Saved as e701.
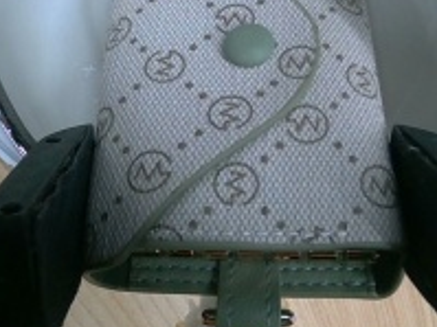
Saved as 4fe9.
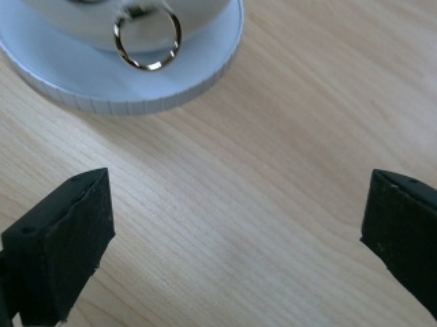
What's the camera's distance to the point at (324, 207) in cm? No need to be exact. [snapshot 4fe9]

19 cm

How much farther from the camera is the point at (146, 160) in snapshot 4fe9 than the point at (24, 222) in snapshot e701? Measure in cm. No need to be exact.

11 cm

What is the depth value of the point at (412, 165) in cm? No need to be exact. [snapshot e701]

8 cm

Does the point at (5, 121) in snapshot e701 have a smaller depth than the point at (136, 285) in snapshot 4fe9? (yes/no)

yes

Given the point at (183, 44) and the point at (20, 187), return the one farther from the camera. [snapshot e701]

the point at (183, 44)

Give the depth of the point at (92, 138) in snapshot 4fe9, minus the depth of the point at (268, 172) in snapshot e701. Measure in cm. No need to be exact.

9 cm

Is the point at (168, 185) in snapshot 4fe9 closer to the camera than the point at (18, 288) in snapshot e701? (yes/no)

no

